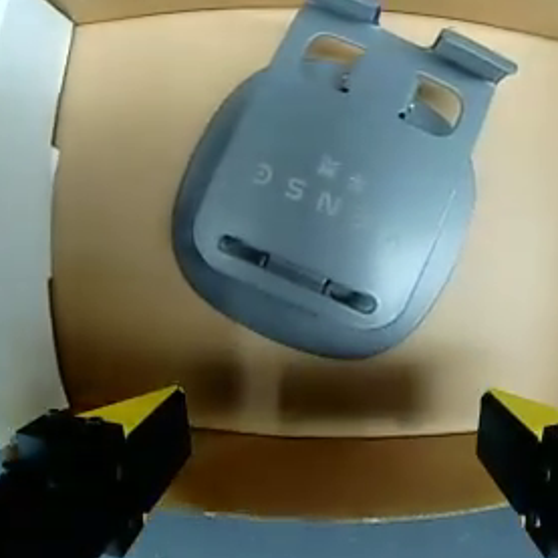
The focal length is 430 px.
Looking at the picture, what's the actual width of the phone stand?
0.077 meters
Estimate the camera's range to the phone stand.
0.100 meters
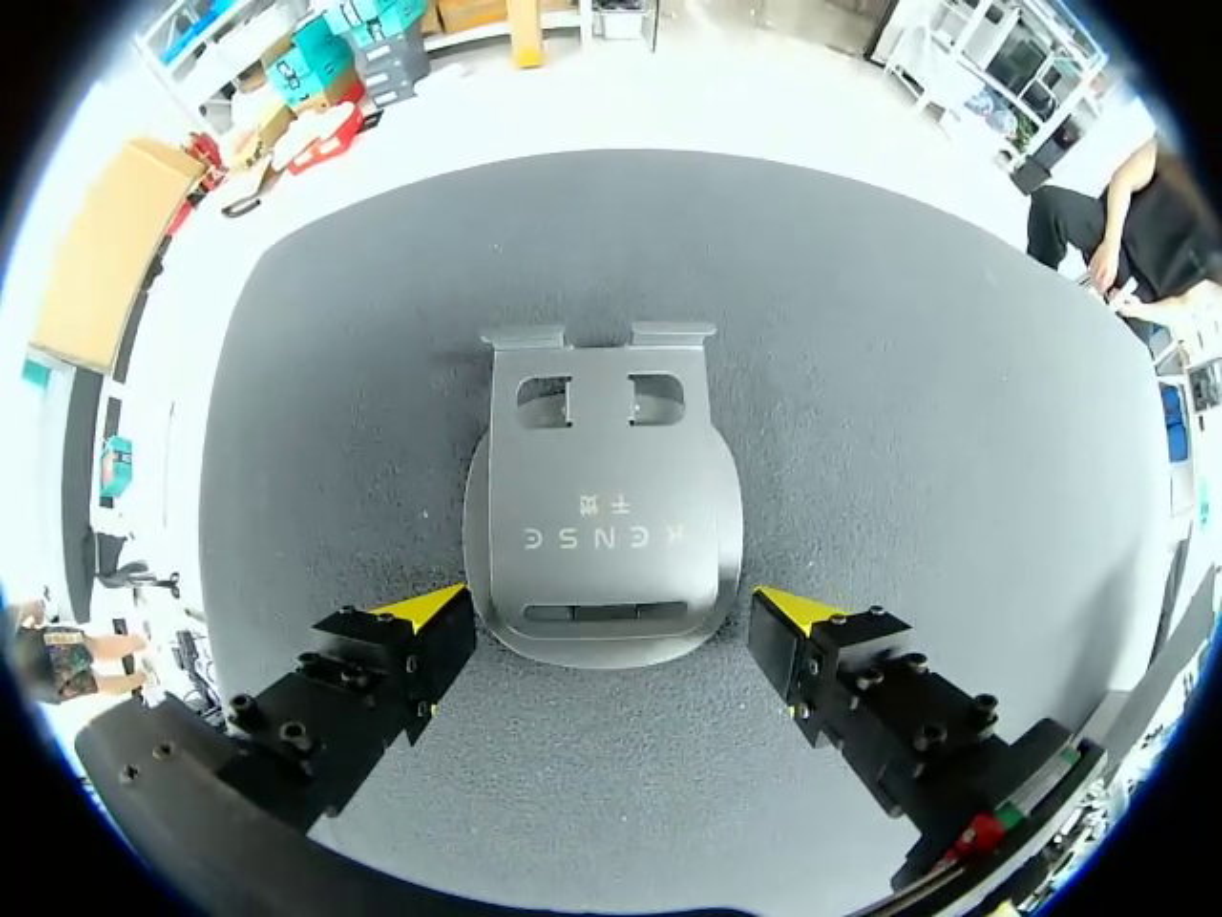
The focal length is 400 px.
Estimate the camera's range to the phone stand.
0.099 meters
